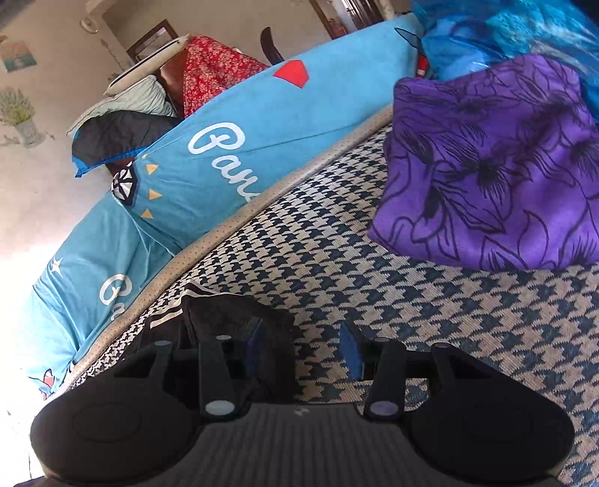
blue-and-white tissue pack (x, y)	not in the image
pixel of the rolled blue printed quilt	[262, 131]
closer one (the spot at [215, 387], the spot at [185, 72])	the spot at [215, 387]
closest between the red floral cloth and the spot at [380, 278]	the spot at [380, 278]
crumpled purple garment position in the image	[486, 168]
closer to camera (the spot at [390, 387] vs the spot at [222, 85])	the spot at [390, 387]
